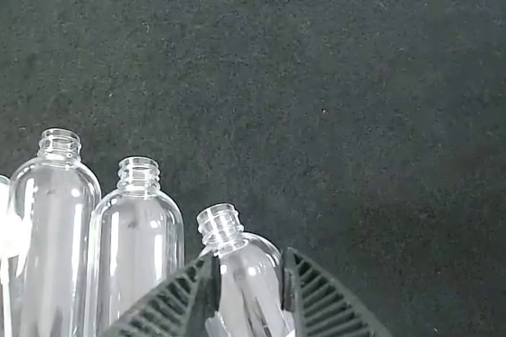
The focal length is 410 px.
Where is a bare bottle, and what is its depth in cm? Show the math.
Pixel: (136, 232)
Edge pixels: (90, 249), (183, 253)
Size in the image = √((183 − 90)² + (253 − 249)²) = 93 px
Real size ≈ 4.0 cm
Distance from the camera = focal length × real size / size in the image = 410 × 4.0 / 93 = 17.6 cm
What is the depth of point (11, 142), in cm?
22.6
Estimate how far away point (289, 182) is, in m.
0.202
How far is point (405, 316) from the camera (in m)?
0.180
